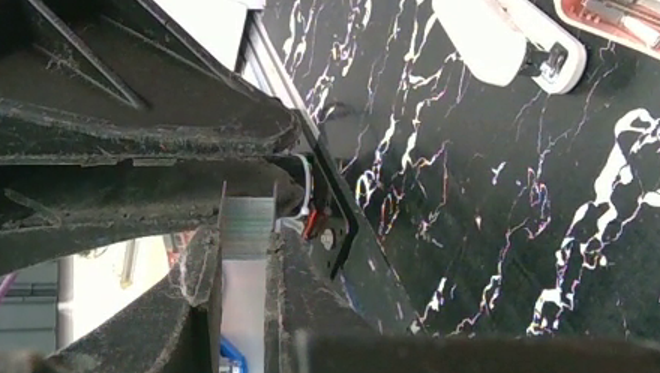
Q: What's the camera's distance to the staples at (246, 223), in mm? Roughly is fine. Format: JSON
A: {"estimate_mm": 139}
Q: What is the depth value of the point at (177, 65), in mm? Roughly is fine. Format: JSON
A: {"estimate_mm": 161}
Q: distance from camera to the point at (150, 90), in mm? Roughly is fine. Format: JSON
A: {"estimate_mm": 152}
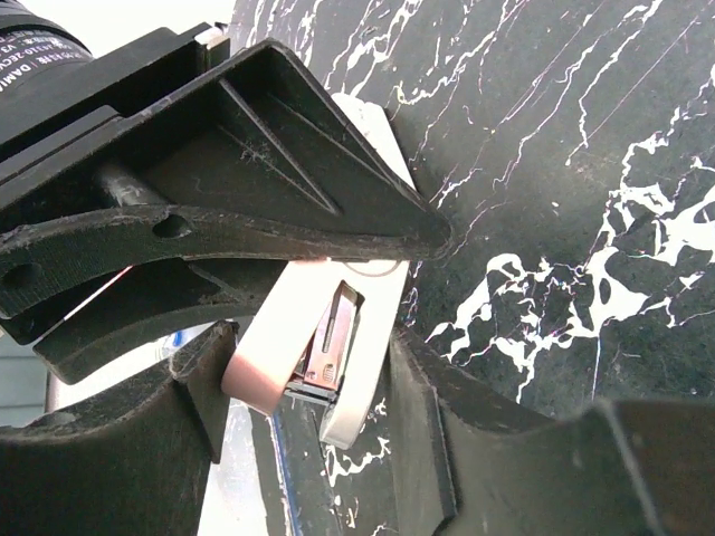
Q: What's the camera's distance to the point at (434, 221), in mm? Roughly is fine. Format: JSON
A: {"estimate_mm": 142}
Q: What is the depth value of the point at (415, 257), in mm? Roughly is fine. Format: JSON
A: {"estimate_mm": 140}
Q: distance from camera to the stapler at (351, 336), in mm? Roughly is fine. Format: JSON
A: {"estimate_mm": 133}
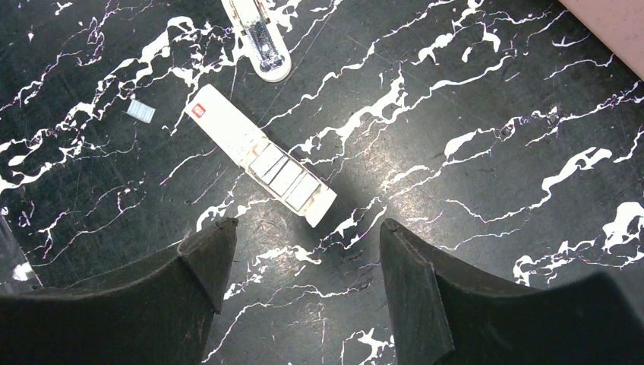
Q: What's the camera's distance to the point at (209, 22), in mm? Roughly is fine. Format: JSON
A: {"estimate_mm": 249}
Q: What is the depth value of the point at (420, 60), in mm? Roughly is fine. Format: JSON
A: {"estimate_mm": 238}
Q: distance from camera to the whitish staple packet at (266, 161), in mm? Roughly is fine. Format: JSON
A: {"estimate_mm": 235}
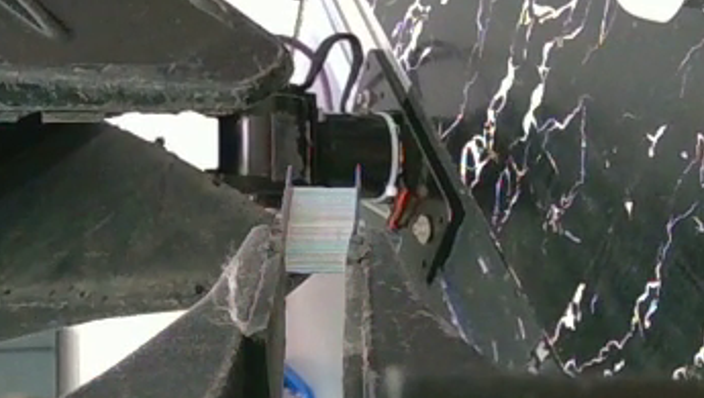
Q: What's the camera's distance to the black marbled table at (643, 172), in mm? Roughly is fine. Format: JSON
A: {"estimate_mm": 390}
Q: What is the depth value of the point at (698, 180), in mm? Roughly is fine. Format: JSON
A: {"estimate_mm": 356}
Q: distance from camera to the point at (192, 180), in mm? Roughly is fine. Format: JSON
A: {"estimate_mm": 189}
